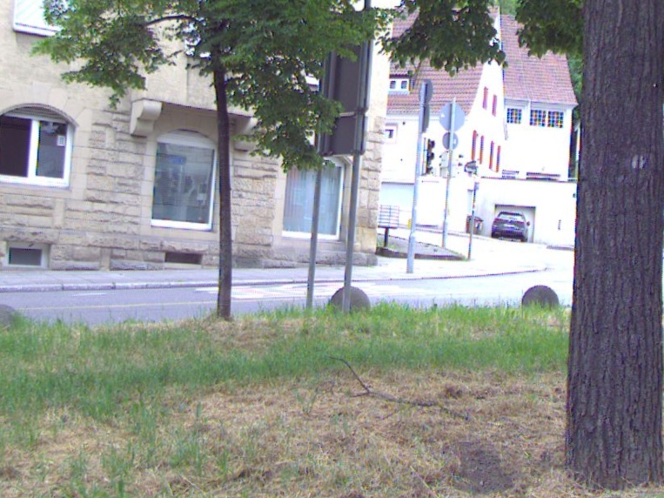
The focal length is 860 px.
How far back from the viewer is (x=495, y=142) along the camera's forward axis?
54.5m

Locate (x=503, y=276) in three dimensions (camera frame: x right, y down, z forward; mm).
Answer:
(3599, 555, 18439)

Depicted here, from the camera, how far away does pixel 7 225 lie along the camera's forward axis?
16865mm

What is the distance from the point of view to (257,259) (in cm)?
1998

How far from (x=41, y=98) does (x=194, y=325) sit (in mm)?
11037

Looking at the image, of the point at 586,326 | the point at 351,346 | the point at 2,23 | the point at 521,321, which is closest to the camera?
the point at 586,326

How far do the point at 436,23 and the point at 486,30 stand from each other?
16.7 inches

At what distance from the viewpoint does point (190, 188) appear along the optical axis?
64.3 feet

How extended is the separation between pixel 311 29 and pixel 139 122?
11.1 m

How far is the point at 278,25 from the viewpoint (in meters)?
7.06

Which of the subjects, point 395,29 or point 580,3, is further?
point 395,29

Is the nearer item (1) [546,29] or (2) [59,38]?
(1) [546,29]

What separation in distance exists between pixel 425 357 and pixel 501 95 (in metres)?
60.3

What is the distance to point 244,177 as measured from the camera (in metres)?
19.7

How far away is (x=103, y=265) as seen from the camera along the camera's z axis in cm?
1768

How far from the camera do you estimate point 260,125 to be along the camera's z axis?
28.7 ft

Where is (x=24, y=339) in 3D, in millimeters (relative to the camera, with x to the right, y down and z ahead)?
(-2317, 653, 6356)

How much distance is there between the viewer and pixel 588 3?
4.12 metres

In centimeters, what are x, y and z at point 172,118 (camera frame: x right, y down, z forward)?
(-354, -276, 1868)

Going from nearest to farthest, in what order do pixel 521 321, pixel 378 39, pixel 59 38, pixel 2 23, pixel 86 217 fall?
1. pixel 378 39
2. pixel 59 38
3. pixel 521 321
4. pixel 2 23
5. pixel 86 217

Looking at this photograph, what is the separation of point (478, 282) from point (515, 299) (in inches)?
228

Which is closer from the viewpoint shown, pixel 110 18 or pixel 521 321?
pixel 110 18

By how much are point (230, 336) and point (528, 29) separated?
335 centimetres
